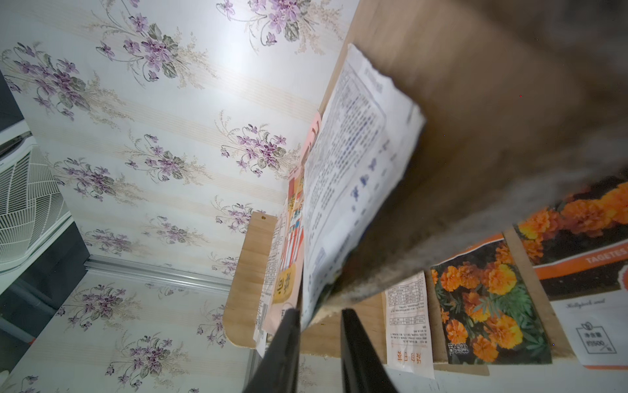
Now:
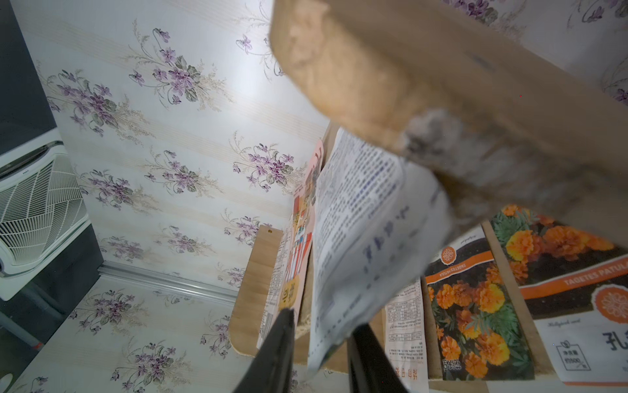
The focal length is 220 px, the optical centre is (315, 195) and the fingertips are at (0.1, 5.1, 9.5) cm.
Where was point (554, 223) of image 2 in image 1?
[575, 197]
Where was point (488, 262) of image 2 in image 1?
[497, 242]
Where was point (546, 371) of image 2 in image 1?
[564, 354]
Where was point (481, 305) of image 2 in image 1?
[491, 287]
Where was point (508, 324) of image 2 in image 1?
[520, 305]
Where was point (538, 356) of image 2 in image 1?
[555, 338]
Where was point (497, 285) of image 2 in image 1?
[508, 265]
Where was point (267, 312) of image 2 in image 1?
[262, 303]
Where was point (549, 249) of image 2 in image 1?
[567, 225]
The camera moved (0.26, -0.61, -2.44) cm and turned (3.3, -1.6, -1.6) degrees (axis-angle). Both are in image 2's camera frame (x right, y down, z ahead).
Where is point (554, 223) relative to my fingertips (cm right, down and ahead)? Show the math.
In image 1: (575, 197)
Lens distortion: small
Corrected for the turn = (575, 197) rotated by (-3.3, 1.6, 1.6) degrees = (591, 218)
Shift in x = 591 - 554 = 37 px
Pixels from centre = 591 - 315 = 276 px
Depth = (focal length * move right - pixels from centre * move ahead) / shift = (220 * 0.26 - 276 * (-2.44)) / 37 = (57.2 - (-673.44)) / 37 = 730.64 / 37 = 19.7 cm
Right of the camera = (x - centre x) * depth / focal length = (554 - 315) * 19.7 / 220 = 21.4 cm
Down from the camera = (y - centre y) * depth / focal length = (223 - 195) * 19.7 / 220 = 2.5 cm
Offset = (right, down, depth) - fingertips = (21.4, 2.5, 19.7) - (0.1, 5.1, 9.5) = (21.3, -2.6, 10.2) cm
Between the fingers? no
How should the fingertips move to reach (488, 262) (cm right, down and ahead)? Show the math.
In image 1: (497, 242)
Lens distortion: small
Corrected for the turn = (497, 242) rotated by (-3.3, 1.6, 1.6) degrees = (509, 262)
Shift in x = 509 - 488 = 21 px
Pixels from centre = 509 - 315 = 194 px
Depth = (focal length * move right - pixels from centre * move ahead) / shift = (220 * 0.26 - 194 * (-2.44)) / 21 = (57.2 - (-473.36)) / 21 = 530.56 / 21 = 25.3 cm
Right of the camera: about 19.8 cm
Down from the camera: about 7.2 cm
Offset = (right, down, depth) - fingertips = (19.8, 7.2, 25.3) - (0.1, 5.1, 9.5) = (19.7, 2.1, 15.8) cm
Between the fingers? no
